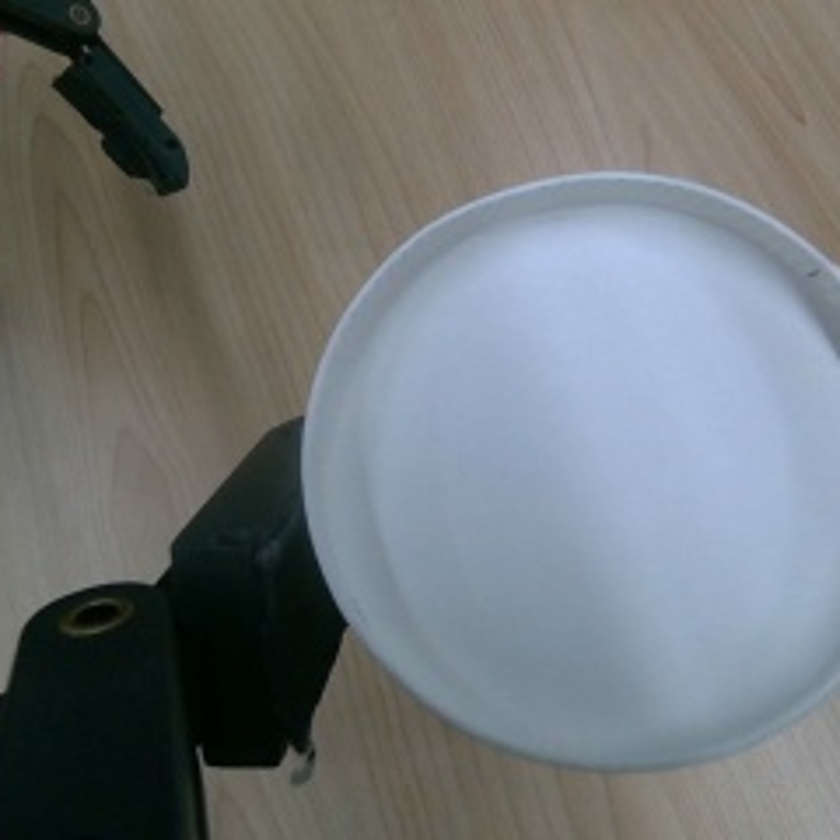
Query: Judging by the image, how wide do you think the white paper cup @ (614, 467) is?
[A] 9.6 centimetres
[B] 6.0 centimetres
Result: [B]
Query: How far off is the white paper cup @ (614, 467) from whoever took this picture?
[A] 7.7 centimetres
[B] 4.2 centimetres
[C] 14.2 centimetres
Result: [A]
